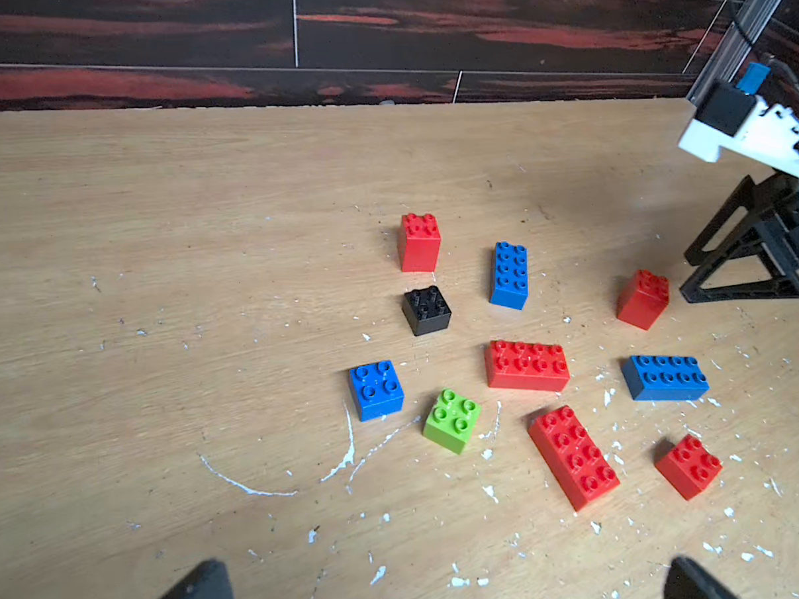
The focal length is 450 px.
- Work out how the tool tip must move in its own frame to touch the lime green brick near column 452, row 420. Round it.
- It's 1 centimeter right, 11 centimeters down and 19 centimeters forward.
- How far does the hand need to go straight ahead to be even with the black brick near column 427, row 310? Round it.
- Around 27 centimeters to go.
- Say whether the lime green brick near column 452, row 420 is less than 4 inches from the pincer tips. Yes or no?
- No
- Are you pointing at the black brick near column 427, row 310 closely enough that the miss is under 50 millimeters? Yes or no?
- No
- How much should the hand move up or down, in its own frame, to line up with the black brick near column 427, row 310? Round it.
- In the end effector's frame, the vertical correction needed to align with the black brick near column 427, row 310 is 7 centimeters down.
